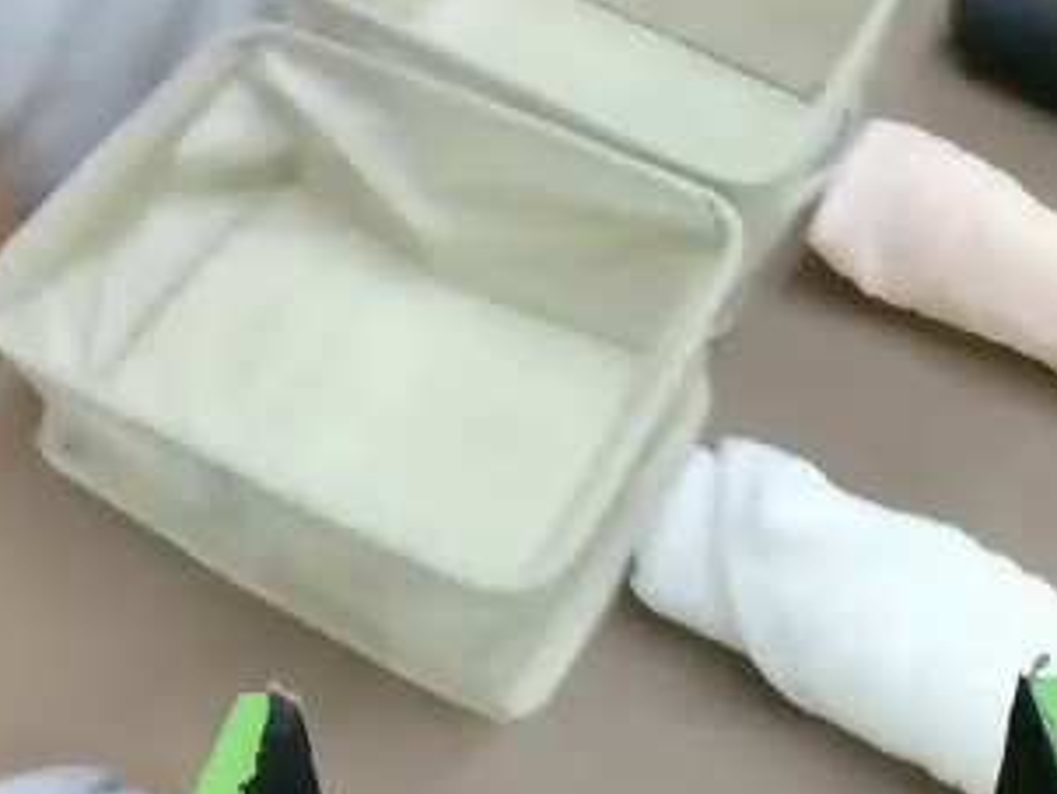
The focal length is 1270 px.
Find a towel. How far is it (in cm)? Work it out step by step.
Pixel: (929, 229)
Edges: (991, 341), (1050, 210)
Apparent span = sqrt((1050 - 991)**2 + (341 - 210)**2) = 144 px
Physical span ~ 7.8 cm
Depth = focal length * physical span / apparent span = 1270 * 7.8 / 144 = 68.8 cm
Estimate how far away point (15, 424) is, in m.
0.585
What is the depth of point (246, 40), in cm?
59.6
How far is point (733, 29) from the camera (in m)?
0.763
